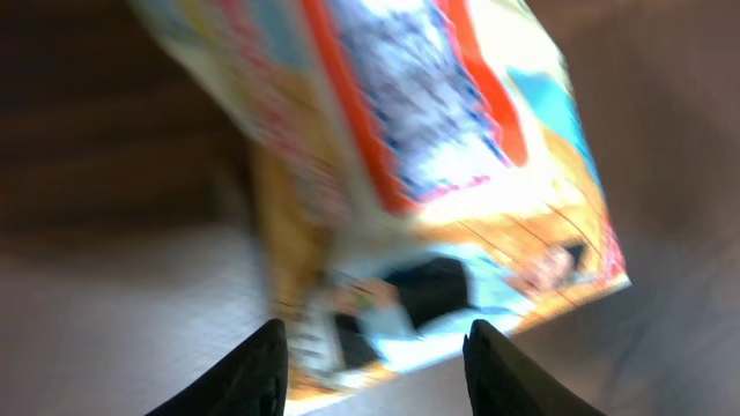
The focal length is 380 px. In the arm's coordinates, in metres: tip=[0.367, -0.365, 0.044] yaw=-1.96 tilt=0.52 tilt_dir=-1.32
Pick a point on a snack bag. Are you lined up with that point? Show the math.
Snack bag: at (397, 98)
Going straight down, the gripper lands at: (364, 336)
Error right in the image ≈ 0.008 m
Error up in the image ≈ 0.060 m
Image right, in the arm's axes = (cos(yaw), sin(yaw)) = (cos(-1.96), sin(-1.96)) = (-0.379, -0.925)
Image up, in the arm's axes = (-sin(yaw), cos(yaw)) = (0.925, -0.379)
Move = error right * image right + error up * image up = 0.008 * (-0.379, -0.925) + 0.060 * (0.925, -0.379) = (0.052, -0.030) m
New position = tip + move = (0.367, -0.365) + (0.052, -0.030) = (0.419, -0.395) m
Distance to move = sqrt(0.052^2 + (-0.030)^2) = 0.060 m
Lined up (within 0.02 m)? 0.060 >= 0.02, so no
